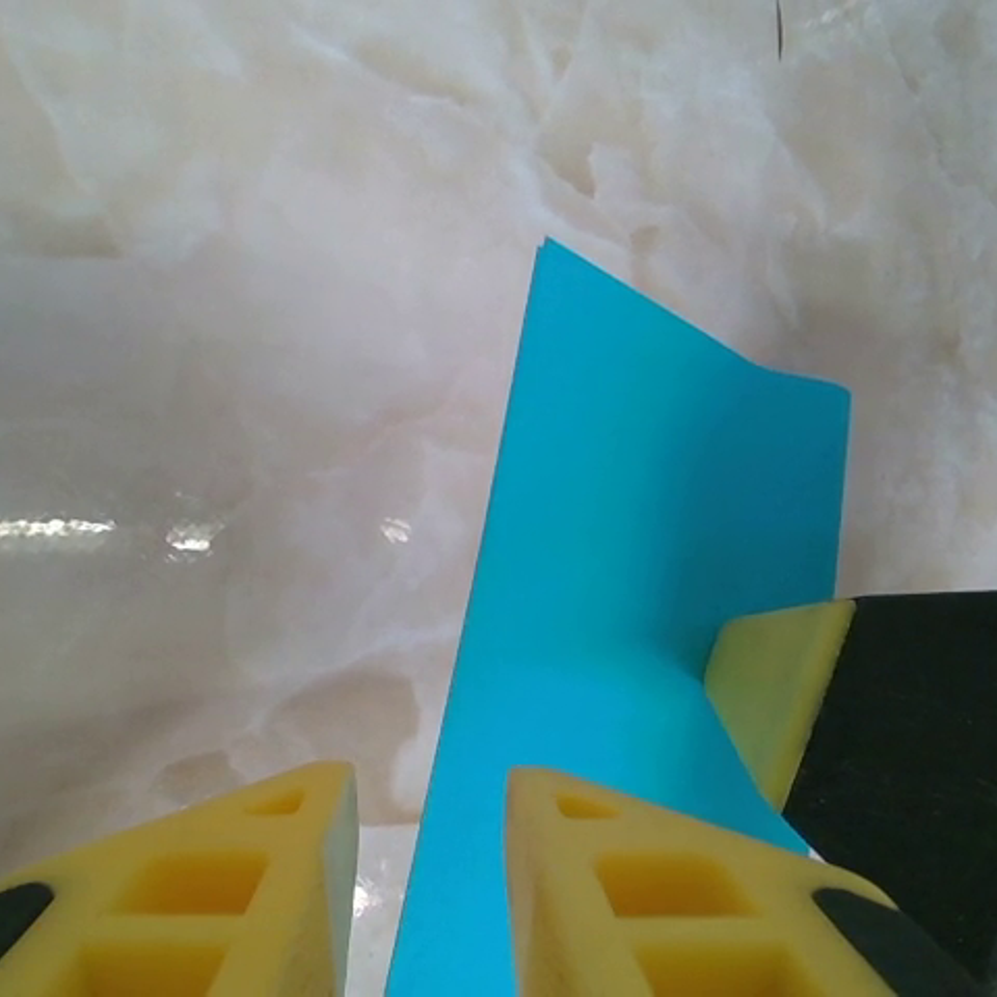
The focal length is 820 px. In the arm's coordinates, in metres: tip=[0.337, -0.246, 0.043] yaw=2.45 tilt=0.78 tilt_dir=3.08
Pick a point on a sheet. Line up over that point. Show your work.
Sheet: at (647, 522)
Where the gripper would land: (311, 743)
Offset right in the picture ≈ 0.071 m
Offset up in the picture ≈ 0.029 m
Picture right, in the arm's axes = (cos(yaw), sin(yaw)) = (cos(2.45), sin(2.45)) = (-0.770, 0.638)
Picture up, in the arm's axes = (-sin(yaw), cos(yaw)) = (-0.638, -0.770)
Move = offset right × picture right + offset up × picture up = 0.071 × (-0.770, 0.638) + 0.029 × (-0.638, -0.770) = (-0.073, 0.023) m
Goal = tip + move = (0.337, -0.246) + (-0.073, 0.023) = (0.264, -0.223) m
Distance to move = √((-0.073)² + 0.023²) = 0.077 m
Lined up to begin with (within 0.02 m)? 0.077 ≥ 0.02, so no
